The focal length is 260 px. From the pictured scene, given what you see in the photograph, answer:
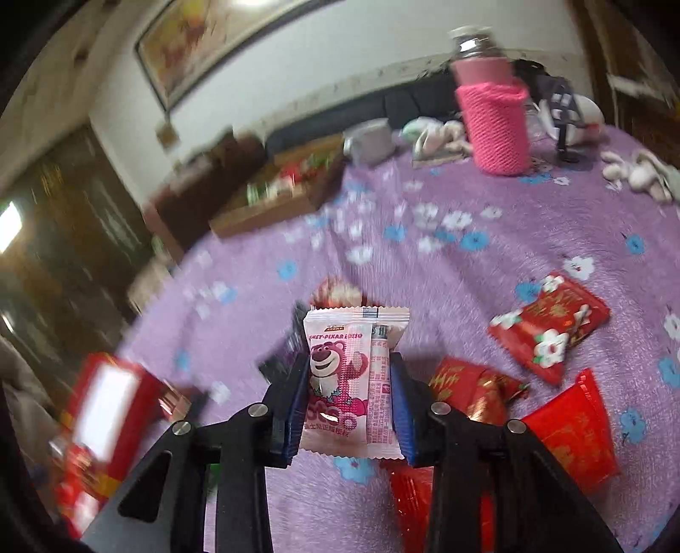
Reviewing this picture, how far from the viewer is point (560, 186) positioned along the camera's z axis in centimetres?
19.6

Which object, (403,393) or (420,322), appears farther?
(420,322)

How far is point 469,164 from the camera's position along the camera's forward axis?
0.293m

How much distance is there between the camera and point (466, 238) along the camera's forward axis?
0.197 metres

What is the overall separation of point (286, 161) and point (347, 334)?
1.943 ft

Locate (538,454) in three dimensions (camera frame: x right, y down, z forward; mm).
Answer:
(53, 45, 47)

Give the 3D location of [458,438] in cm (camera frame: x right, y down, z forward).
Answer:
(3.1, 4.1, 6.0)

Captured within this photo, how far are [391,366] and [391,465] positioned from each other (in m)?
0.049

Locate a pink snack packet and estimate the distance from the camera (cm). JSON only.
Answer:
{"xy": [351, 379], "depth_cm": 10.2}

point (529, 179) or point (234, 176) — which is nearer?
point (529, 179)

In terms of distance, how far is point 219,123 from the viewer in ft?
5.109

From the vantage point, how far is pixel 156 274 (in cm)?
182.9

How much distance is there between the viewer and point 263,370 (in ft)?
0.591

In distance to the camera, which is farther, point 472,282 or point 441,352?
point 472,282

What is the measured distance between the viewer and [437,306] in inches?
6.43

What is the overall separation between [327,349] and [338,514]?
88 millimetres

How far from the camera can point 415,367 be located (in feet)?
0.467

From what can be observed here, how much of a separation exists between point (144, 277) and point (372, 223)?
261.2 cm

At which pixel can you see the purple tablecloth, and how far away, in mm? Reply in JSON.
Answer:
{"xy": [531, 238], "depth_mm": 169}
